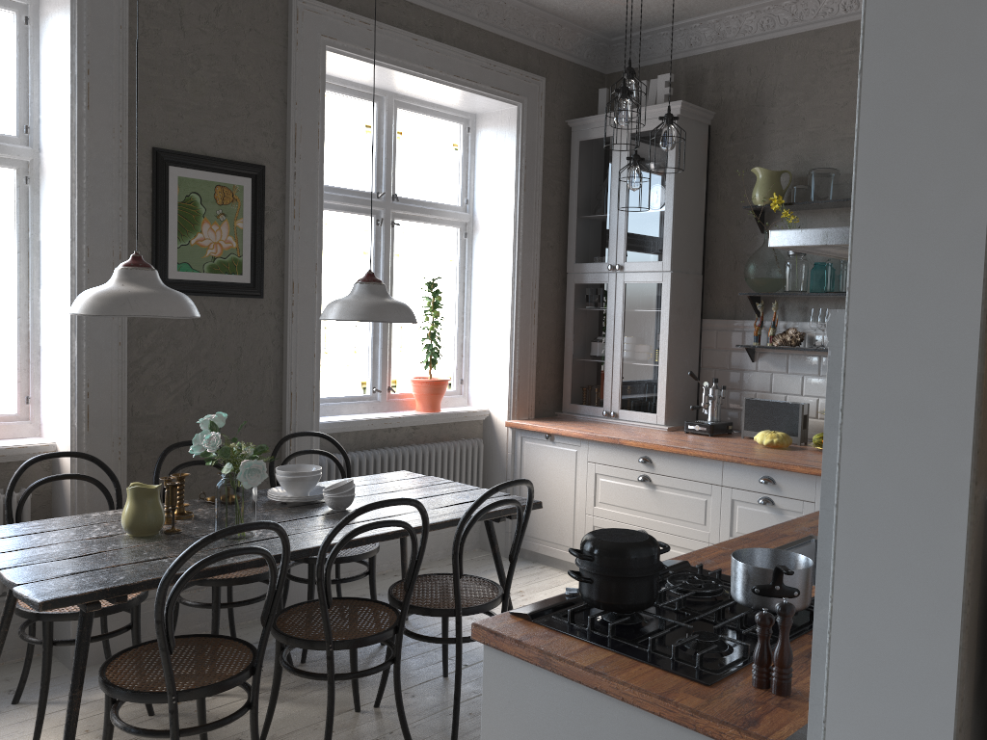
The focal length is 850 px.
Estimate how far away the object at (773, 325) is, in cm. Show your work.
Edge pixels: (776, 300), (769, 346)
True size ≈ 26.4 cm
Size in the image = √((776 − 769)² + (346 − 300)²) = 47 px
Depth = focal length × true size / size in the image = 850 × 26.4 / 47 = 477.4 cm
